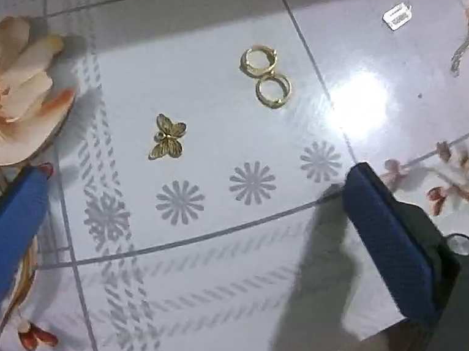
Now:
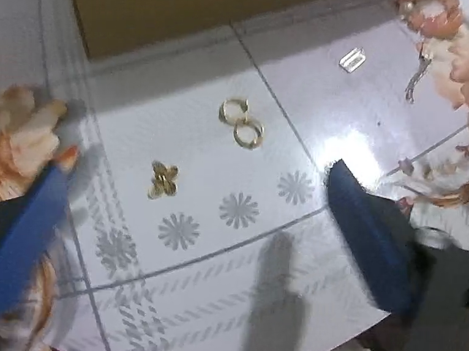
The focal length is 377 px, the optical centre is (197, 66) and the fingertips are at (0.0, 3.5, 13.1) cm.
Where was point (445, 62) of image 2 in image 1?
out of view
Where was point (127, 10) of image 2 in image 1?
out of view
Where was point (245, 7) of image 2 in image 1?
out of view
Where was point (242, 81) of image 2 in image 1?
[271, 26]
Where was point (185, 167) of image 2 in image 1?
[195, 124]
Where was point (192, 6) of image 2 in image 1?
out of view
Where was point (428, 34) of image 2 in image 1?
out of view
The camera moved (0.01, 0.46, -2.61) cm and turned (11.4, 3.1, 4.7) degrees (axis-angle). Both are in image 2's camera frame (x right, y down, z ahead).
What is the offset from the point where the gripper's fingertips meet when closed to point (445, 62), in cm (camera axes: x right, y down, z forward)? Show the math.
Match in image 1: out of view, so can't triangulate
Depth ≈ 18.5 cm
Right of the camera ≈ 14.5 cm
Down from the camera ≈ -0.2 cm
Offset = (right, down, depth) − fingertips = (14.5, -0.2, 18.5) − (0.0, 3.5, 13.1) = (14.5, -3.7, 5.4) cm
If I closed now, would that point be between the fingertips? no
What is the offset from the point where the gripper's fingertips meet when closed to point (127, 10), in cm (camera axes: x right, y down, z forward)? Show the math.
Match in image 1: out of view, so can't triangulate
Depth ≈ 16.5 cm
Right of the camera = (x − centre x) × depth ÷ focal length = (127 − 197) × 16.5 ÷ 377 = -3.1 cm
Down from the camera = (y − centre y) × depth ÷ focal length = (10 − 66) × 16.5 ÷ 377 = -2.5 cm
Offset = (right, down, depth) − fingertips = (-3.1, -2.5, 16.5) − (0.0, 3.5, 13.1) = (-3.1, -6.0, 3.4) cm
If I closed now, would that point be between the fingertips? no
